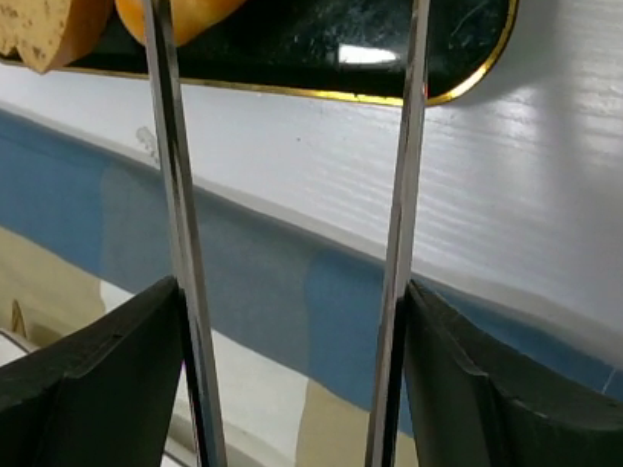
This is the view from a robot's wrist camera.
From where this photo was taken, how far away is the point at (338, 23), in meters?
about 0.23 meters
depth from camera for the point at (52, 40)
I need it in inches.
about 10 inches
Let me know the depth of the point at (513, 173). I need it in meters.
about 0.20 meters
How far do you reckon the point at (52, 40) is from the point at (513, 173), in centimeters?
about 21 centimeters
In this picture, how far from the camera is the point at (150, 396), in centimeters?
about 12 centimeters
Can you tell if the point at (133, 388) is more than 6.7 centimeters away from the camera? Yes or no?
yes
